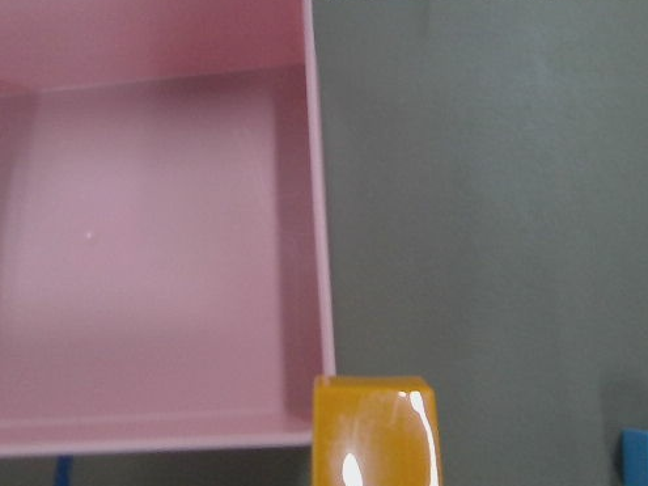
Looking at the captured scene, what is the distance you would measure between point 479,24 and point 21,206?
1.076ft

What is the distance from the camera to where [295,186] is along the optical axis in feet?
1.26

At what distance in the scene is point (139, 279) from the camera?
0.38 m

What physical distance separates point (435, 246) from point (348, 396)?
22.0 cm

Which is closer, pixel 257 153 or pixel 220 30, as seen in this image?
pixel 220 30

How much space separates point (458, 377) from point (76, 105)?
310mm

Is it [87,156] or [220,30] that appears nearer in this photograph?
[220,30]

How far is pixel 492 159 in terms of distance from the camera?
1.228 ft

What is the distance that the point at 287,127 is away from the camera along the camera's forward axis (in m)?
0.39

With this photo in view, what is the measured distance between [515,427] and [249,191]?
20.9 cm

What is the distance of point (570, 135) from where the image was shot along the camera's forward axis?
372mm

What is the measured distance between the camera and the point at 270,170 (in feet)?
1.27

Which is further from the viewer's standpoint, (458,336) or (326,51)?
(326,51)

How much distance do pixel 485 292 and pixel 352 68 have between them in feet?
0.56

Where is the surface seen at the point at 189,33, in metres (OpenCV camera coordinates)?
(-0.083, -0.129, 0.370)

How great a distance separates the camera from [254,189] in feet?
1.26

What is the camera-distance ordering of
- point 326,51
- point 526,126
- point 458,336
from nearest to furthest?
point 458,336
point 526,126
point 326,51

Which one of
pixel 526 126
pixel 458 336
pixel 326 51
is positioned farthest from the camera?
pixel 326 51

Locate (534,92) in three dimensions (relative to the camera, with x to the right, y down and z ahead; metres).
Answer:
(0.134, -0.096, 0.382)

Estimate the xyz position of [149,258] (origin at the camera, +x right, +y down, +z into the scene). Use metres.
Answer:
(-0.110, 0.010, 0.382)

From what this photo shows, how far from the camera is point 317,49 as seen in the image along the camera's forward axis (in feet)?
1.33

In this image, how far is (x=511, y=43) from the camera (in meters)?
0.39

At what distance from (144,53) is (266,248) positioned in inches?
5.89
